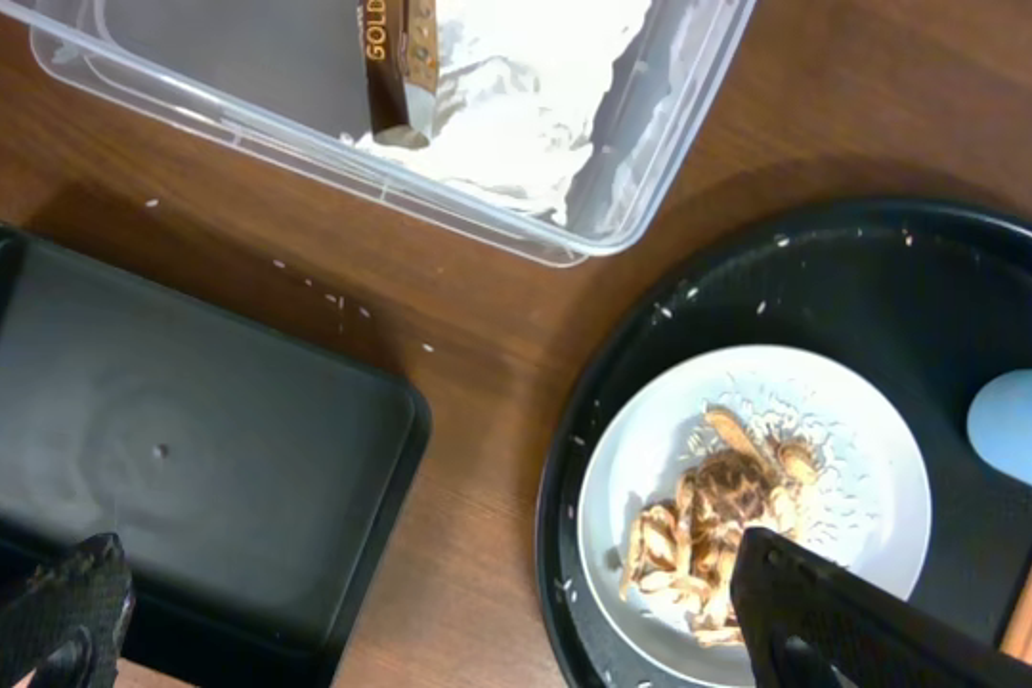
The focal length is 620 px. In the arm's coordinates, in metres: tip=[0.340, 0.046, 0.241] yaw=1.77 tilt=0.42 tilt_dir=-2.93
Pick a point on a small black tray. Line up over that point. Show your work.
Small black tray: pixel (88, 408)
Going straight down, the gripper lands at: (438, 390)
Offset right in the picture ≈ -0.197 m
Offset up in the picture ≈ -0.011 m
Picture right, in the arm's axes = (cos(yaw), sin(yaw)) = (cos(1.77), sin(1.77)) = (-0.198, 0.980)
Picture up, in the arm's axes = (-sin(yaw), cos(yaw)) = (-0.980, -0.198)
Move = offset right * picture right + offset up * picture up = -0.197 * (-0.198, 0.980) + (-0.011) * (-0.980, -0.198) = (0.050, -0.191) m
New position = tip + move = (0.340, 0.046) + (0.050, -0.191) = (0.390, -0.145) m
Length of the move = sqrt(0.050^2 + (-0.191)^2) = 0.197 m
Lined up before the move (within 0.02 m)? 0.197 >= 0.02, so no
